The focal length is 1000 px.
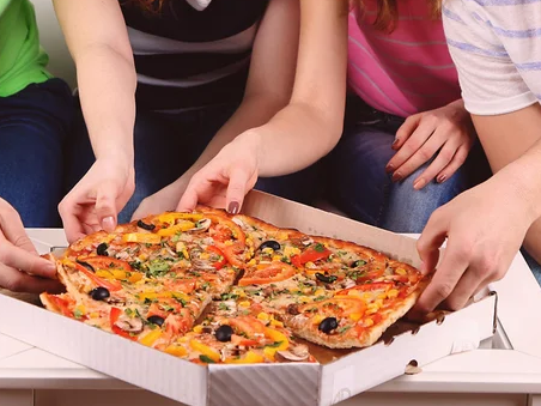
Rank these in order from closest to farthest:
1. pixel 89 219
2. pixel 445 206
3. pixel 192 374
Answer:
pixel 192 374, pixel 445 206, pixel 89 219

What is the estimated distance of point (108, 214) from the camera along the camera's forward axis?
4.61 ft

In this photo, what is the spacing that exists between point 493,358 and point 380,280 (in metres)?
0.17

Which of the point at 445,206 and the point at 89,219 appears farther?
the point at 89,219

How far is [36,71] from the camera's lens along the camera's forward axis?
2.01 meters

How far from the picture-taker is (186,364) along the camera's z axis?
3.28 ft

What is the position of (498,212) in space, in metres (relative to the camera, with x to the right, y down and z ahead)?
(0.27, 0.01, 1.20)

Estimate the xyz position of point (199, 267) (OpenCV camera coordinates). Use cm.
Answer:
(-10, 9, 135)

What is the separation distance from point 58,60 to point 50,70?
0.03 metres

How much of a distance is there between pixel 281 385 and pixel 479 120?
0.85 meters

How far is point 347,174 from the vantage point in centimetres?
194

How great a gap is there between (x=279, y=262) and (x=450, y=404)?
0.31m

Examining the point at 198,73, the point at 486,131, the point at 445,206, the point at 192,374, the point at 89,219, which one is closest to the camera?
the point at 192,374

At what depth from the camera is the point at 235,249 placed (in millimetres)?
1389

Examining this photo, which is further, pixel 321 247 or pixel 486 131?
pixel 486 131

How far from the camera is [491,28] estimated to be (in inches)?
66.4

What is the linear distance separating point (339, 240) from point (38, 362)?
48cm

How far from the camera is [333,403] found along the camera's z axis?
1.05 m

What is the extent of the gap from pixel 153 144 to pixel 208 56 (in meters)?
0.21

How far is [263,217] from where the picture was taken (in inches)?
60.3

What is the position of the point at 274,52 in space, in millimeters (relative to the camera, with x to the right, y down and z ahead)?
(8, -295, 1962)

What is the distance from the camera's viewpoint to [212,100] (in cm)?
206

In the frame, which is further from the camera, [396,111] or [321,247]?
[396,111]
